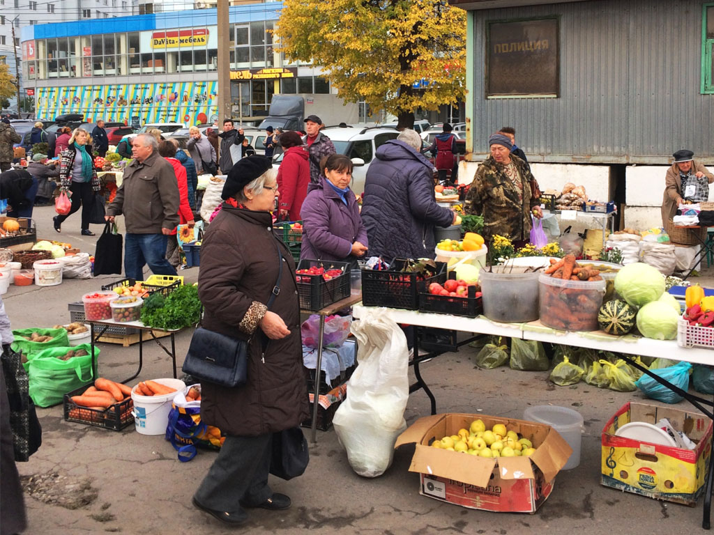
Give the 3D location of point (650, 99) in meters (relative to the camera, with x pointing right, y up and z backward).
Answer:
(4.79, 2.74, -12.87)

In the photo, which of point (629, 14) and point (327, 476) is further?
point (629, 14)

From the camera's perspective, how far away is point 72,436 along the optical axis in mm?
5520

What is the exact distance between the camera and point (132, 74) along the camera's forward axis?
53375 mm

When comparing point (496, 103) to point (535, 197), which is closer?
point (535, 197)

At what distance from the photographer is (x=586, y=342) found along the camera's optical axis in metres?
4.19

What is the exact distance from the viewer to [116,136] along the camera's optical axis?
30359mm

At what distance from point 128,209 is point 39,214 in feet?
36.6

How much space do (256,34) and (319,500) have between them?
4717 centimetres

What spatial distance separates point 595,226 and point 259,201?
25.8ft

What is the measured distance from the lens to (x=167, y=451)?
524 centimetres

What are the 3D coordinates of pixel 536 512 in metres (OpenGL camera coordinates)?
(0.98, -1.34, -4.32)

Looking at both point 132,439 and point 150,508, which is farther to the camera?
point 132,439

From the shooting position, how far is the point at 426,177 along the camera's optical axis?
6625mm

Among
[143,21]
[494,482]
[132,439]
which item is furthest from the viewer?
[143,21]

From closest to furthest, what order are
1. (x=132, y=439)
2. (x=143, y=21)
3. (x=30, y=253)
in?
(x=132, y=439), (x=30, y=253), (x=143, y=21)

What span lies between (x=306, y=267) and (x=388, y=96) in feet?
64.3

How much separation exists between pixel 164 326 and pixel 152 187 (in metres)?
2.25

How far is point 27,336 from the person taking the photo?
6.89 meters

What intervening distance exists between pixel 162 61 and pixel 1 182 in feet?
141

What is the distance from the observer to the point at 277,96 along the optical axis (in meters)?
32.7

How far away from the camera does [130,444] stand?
5387 mm

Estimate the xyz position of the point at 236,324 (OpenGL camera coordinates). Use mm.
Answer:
(-593, -282, -3859)
